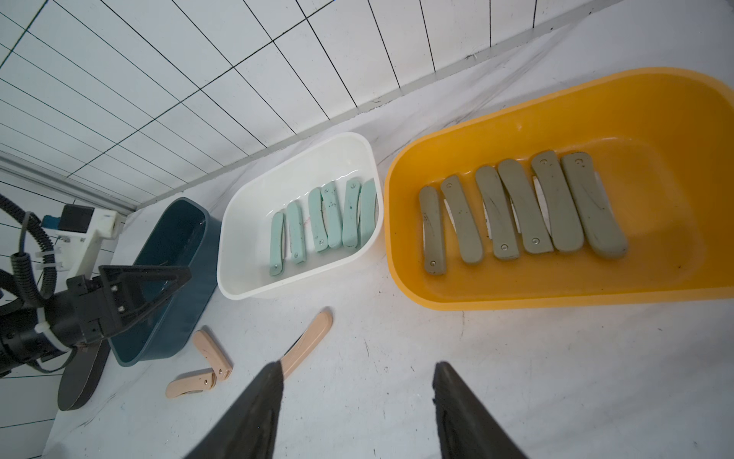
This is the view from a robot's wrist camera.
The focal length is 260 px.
the spot at [317, 76] → the yellow box at [556, 119] length - 32.6 centimetres
the spot at [273, 232] → the spot at [444, 407] length - 36.0 centimetres
the spot at [192, 21] → the spot at [313, 439] length - 50.3 centimetres
the spot at [424, 340] → the spot at [73, 49] length - 59.8 centimetres
distance from camera to the yellow box at [556, 119] - 23.8 centimetres
camera range to the spot at [192, 21] - 34.2 centimetres
the spot at [317, 76] distance from lens - 40.5 centimetres
the spot at [273, 232] observed depth - 40.1 centimetres
